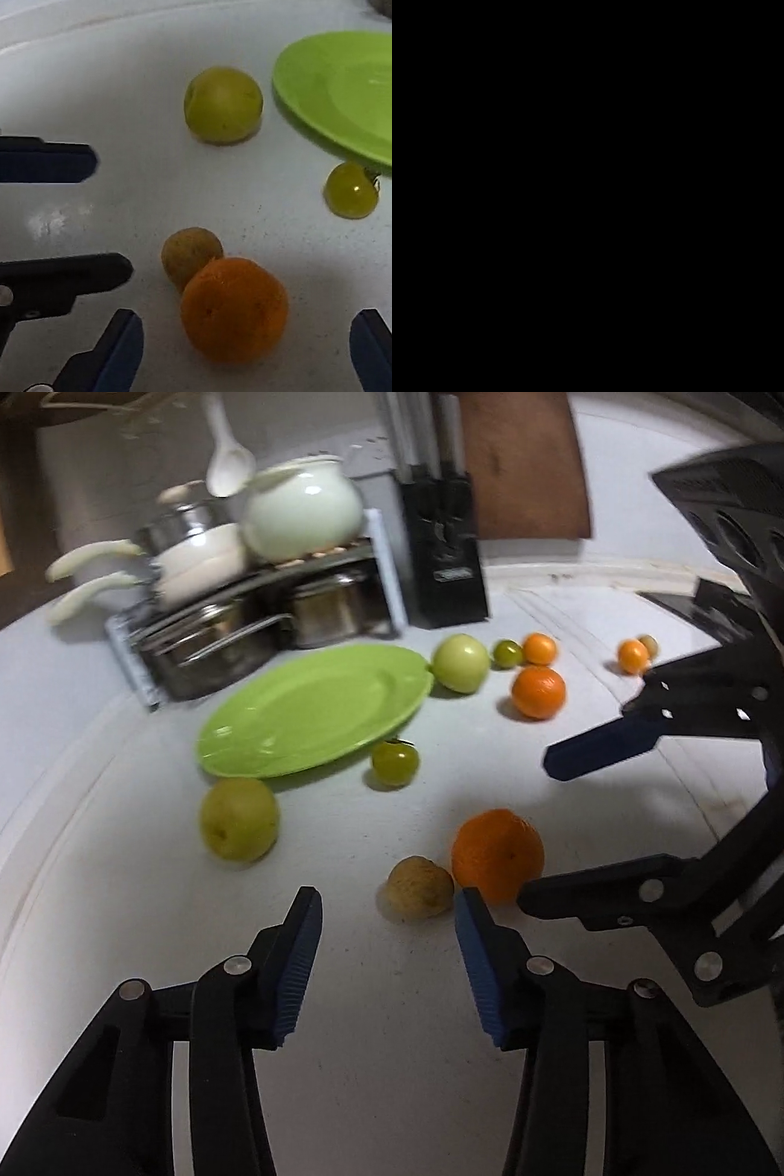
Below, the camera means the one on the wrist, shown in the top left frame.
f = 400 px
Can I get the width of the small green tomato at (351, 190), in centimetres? 2.9
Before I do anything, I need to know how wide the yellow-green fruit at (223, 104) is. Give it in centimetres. 4.9
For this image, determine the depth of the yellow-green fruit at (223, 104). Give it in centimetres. 22.8
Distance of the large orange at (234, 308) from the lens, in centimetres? 13.5
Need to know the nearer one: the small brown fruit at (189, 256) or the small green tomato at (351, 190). small brown fruit
